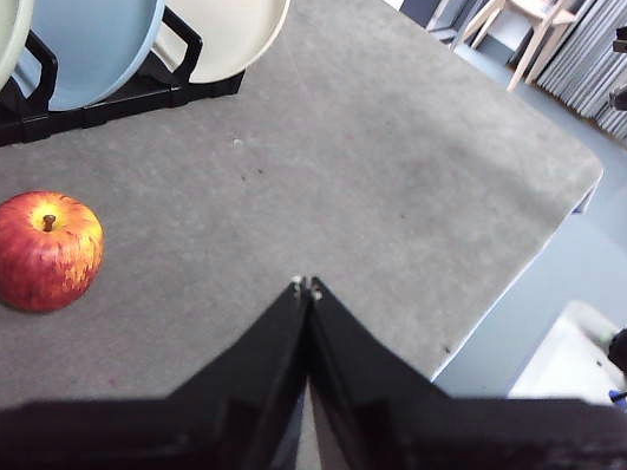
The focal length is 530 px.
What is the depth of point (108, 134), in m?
0.516
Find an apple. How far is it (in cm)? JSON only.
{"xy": [41, 249], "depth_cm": 33.6}
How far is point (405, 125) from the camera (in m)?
0.750
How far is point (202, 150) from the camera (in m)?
0.550
